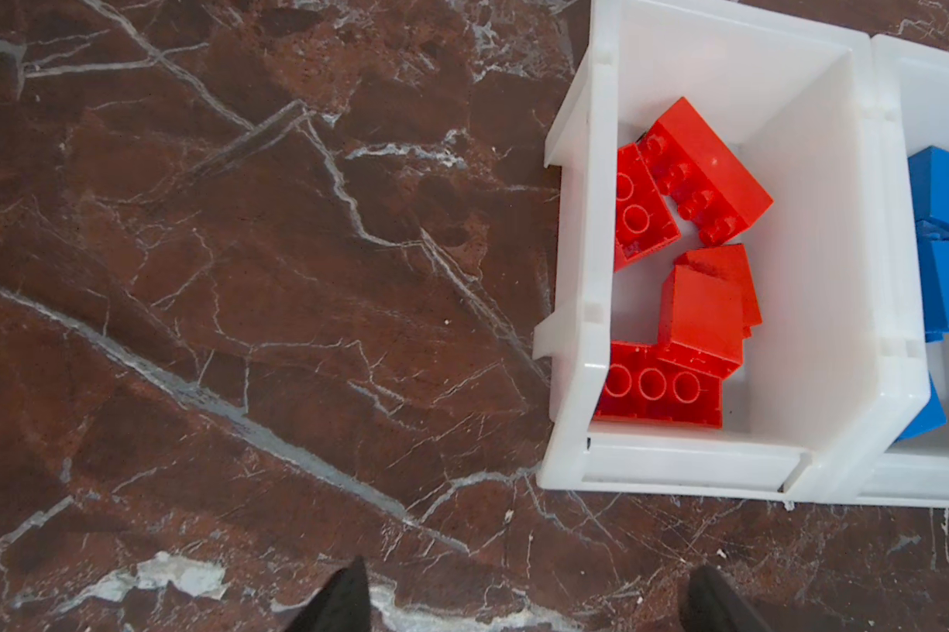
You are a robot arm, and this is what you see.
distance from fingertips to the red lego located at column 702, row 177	19.5 centimetres
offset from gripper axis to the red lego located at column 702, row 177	Right by 8.1 centimetres, up by 2.7 centimetres
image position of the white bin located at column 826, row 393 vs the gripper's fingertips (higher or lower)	Higher
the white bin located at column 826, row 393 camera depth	20.8 centimetres
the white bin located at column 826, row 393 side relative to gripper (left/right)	Right
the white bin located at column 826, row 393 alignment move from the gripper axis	Right by 12.0 centimetres, down by 3.7 centimetres
